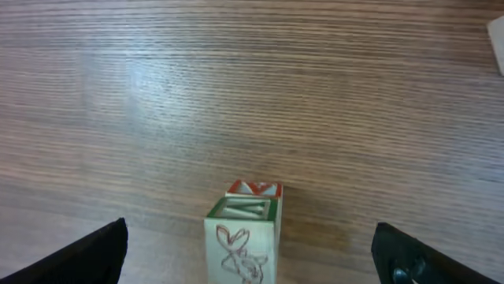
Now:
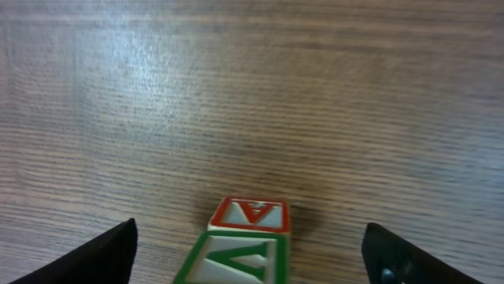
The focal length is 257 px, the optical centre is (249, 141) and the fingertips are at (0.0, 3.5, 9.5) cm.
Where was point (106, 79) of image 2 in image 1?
[152, 94]
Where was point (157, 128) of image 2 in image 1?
[187, 130]
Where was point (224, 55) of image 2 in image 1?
[237, 78]
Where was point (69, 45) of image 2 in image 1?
[127, 71]
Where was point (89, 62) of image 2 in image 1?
[140, 83]
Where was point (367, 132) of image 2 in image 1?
[338, 132]
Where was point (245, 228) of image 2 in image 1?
[251, 195]
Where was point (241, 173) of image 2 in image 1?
[248, 162]
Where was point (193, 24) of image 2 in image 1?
[215, 57]
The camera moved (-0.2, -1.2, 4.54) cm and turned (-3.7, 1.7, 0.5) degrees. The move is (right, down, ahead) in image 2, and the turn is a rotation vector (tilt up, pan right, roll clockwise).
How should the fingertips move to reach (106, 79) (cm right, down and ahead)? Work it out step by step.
Match in image 1: (152, 94)
Lens distortion: small
Without the rotation = (152, 94) rotated by (3.7, -1.7, -0.5) degrees = (141, 77)
Parallax in x = 141 - 106 = 35 px
Pixels from centre = 141 - 249 = -108 px
Depth = (focal length × move right - pixels from centre × move ahead) / parallax = (257 × (-0.2) - (-108) × 4.54) / 35 = (-51.4 - (-490.32)) / 35 = 438.92 / 35 = 12.5 cm
Right of the camera = (x - centre x) × depth / focal length = (106 - 249) × 12.5 / 257 = -7.0 cm
Down from the camera = (y - centre y) × depth / focal length = (79 - 141) × 12.5 / 257 = -3.0 cm
Offset = (right, down, depth) - fingertips = (-7.0, -3.0, 12.5) - (0.0, 3.5, 9.5) = (-7.0, -6.5, 3.0) cm
Is that point where the fingertips would close? no
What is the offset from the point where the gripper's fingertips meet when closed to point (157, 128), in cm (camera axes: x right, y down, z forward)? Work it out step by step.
Match in image 1: (187, 130)
Lens distortion: small
Without the rotation = (187, 130) rotated by (3.7, -1.7, -0.5) degrees = (178, 114)
Parallax in x = 178 - 157 = 21 px
Pixels from centre = 178 - 249 = -71 px
Depth = (focal length × move right - pixels from centre × move ahead) / parallax = (257 × (-0.2) - (-71) × 4.54) / 21 = (-51.4 - (-322.34)) / 21 = 270.94 / 21 = 12.9 cm
Right of the camera = (x - centre x) × depth / focal length = (157 - 249) × 12.9 / 257 = -4.6 cm
Down from the camera = (y - centre y) × depth / focal length = (128 - 141) × 12.9 / 257 = -0.7 cm
Offset = (right, down, depth) - fingertips = (-4.6, -0.7, 12.9) - (0.0, 3.5, 9.5) = (-4.6, -4.2, 3.4) cm
Is that point where the fingertips would close? no
